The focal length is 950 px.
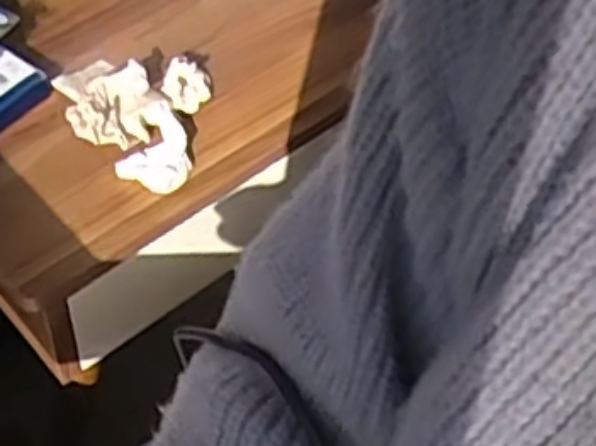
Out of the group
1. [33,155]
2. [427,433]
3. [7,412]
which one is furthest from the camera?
[7,412]

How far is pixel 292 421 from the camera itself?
360 mm

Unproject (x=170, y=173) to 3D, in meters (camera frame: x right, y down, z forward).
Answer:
(-0.116, -0.045, 0.857)

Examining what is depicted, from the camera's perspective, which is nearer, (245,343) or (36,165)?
(245,343)

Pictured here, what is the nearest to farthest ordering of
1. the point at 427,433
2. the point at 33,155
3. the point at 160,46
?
the point at 427,433, the point at 33,155, the point at 160,46

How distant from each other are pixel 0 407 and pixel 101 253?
2.189 ft

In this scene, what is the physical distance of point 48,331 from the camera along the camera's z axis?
82.1 cm

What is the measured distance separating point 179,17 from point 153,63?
0.09 metres

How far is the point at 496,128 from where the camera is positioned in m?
0.25

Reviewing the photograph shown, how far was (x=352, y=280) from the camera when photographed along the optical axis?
1.016 feet

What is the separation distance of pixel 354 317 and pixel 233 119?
0.62m

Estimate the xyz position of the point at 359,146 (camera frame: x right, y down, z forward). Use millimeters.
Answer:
(18, -24, 301)

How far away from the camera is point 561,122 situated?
242mm

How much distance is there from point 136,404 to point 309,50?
0.75 meters

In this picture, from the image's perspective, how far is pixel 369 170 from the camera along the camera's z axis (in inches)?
11.88

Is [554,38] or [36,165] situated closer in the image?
[554,38]

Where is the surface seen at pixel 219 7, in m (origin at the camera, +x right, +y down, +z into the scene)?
(-0.085, -0.232, 1.019)

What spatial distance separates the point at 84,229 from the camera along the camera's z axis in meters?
0.82

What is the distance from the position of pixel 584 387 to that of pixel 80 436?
133.3cm

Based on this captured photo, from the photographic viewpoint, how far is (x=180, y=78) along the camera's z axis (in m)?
0.91

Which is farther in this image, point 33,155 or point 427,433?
point 33,155

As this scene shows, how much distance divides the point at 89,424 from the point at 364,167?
126.4cm

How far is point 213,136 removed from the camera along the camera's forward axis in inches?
35.50
